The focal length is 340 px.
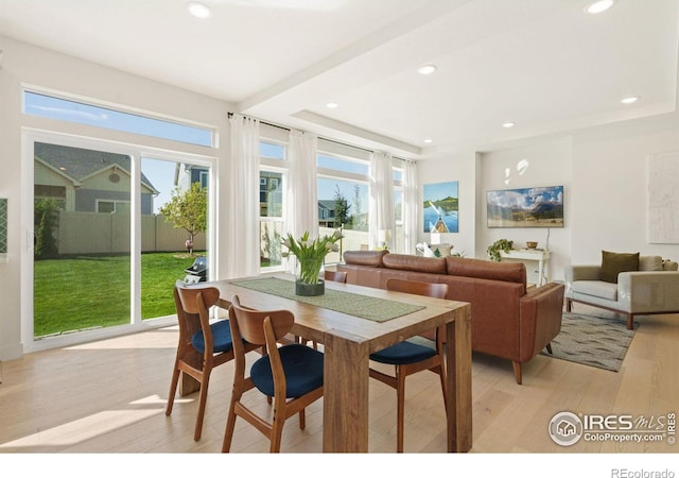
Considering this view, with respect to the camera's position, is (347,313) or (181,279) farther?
(181,279)

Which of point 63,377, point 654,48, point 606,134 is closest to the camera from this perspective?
point 63,377

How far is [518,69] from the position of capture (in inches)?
137

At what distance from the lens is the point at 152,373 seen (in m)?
2.68

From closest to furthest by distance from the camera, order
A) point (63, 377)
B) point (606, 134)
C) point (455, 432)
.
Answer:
point (455, 432), point (63, 377), point (606, 134)

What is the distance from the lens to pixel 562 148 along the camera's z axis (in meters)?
5.81

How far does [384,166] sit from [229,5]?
4.45 meters

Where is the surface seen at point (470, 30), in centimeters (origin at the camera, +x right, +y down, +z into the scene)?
(97, -155, 250)

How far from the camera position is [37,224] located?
3.18 meters

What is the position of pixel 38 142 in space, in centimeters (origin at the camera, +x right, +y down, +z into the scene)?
(-281, -90, 314)

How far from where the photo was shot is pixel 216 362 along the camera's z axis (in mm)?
1943

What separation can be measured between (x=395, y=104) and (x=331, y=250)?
3.11 m

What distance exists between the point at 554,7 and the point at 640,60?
182 cm

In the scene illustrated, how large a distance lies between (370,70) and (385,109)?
162 cm

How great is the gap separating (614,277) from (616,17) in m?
3.08

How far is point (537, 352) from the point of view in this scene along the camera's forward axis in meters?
2.57

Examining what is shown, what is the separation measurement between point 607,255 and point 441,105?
2.93m

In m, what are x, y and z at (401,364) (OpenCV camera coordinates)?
(0.32, 0.66, 1.76)

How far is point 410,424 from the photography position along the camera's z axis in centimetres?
199

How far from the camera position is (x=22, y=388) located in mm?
2393

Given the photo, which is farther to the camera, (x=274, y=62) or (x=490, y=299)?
(x=274, y=62)

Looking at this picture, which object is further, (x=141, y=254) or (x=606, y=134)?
(x=606, y=134)

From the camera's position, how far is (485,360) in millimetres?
2963
